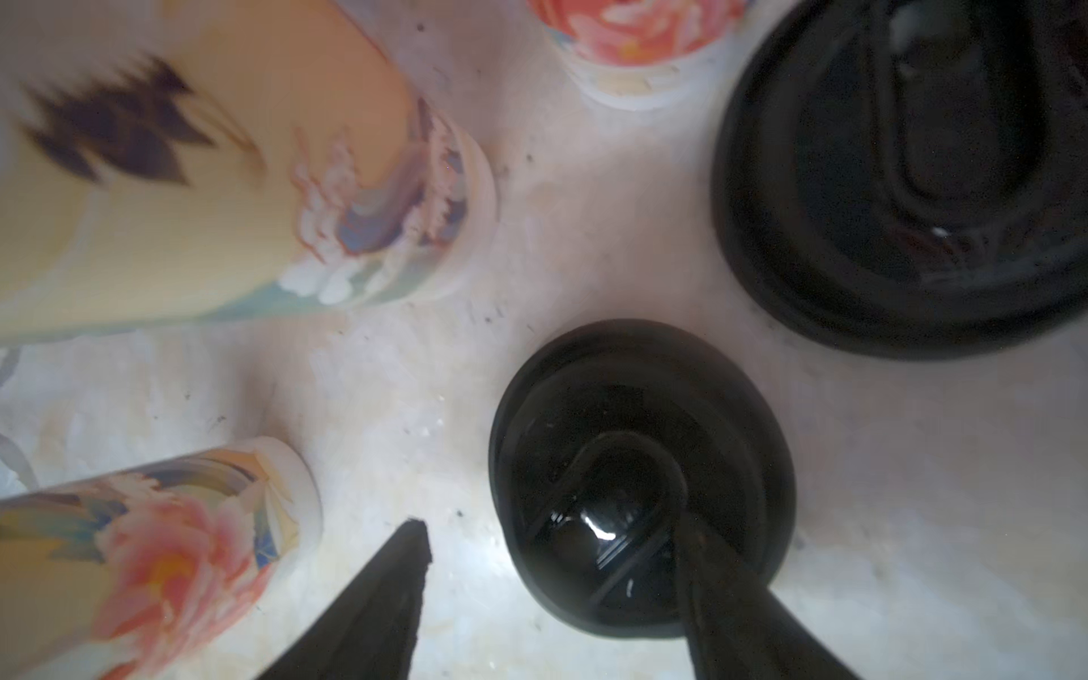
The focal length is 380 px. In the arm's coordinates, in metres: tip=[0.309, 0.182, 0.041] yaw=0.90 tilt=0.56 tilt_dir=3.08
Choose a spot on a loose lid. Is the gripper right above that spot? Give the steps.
Loose lid: at (587, 447)
Going straight down, the gripper lands at: (562, 531)
Gap right in the picture ≈ 0.008 m
Gap up in the picture ≈ 0.023 m
Picture right, in the arm's axes = (cos(yaw), sin(yaw)) = (cos(0.90), sin(0.90)) = (0.622, 0.783)
Picture up, in the arm's axes = (-sin(yaw), cos(yaw)) = (-0.783, 0.622)
Move = gap right × picture right + gap up × picture up = 0.008 × (0.622, 0.783) + 0.023 × (-0.783, 0.622) = (-0.013, 0.021) m
New position = tip + move = (0.309, 0.182) + (-0.013, 0.021) = (0.296, 0.203) m
Distance to move = √((-0.013)² + 0.021²) = 0.025 m
Lined up (within 0.02 m)? 0.025 ≥ 0.02, so no
